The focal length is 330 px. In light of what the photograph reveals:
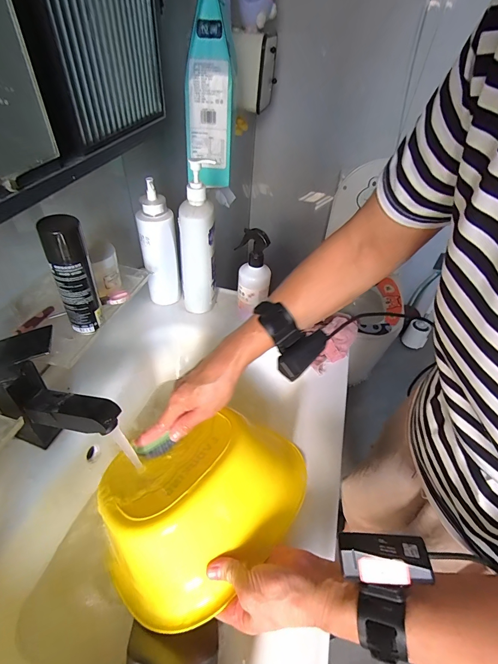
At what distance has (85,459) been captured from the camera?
1.514 ft

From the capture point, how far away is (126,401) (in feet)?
1.765

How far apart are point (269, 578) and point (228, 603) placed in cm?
6.8

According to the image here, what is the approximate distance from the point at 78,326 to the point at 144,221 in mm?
212

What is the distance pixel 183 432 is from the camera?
0.411 m

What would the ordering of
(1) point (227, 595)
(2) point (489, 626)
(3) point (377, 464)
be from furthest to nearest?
(3) point (377, 464) > (1) point (227, 595) > (2) point (489, 626)

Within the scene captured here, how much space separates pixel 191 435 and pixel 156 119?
1.442 ft

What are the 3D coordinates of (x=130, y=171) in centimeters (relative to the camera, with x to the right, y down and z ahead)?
(-27.4, -36.1, 75.4)

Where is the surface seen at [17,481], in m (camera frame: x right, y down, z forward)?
(-0.292, 0.190, 0.395)

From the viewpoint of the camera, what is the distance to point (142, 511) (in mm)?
345

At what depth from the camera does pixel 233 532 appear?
345 mm

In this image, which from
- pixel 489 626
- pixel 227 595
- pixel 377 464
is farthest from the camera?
pixel 377 464

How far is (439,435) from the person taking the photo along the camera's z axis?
0.367m

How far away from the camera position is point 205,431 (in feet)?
1.391

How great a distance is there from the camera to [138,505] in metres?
0.356

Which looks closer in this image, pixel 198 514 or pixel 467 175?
pixel 467 175

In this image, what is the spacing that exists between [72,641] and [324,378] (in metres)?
0.471

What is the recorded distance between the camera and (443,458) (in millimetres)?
357

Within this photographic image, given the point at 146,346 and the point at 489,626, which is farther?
the point at 146,346

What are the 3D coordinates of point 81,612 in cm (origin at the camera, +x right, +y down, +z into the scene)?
(-19.8, 33.0, 36.4)

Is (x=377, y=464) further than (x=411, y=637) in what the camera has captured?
Yes

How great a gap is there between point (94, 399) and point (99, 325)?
0.401ft

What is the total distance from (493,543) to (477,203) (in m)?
0.324
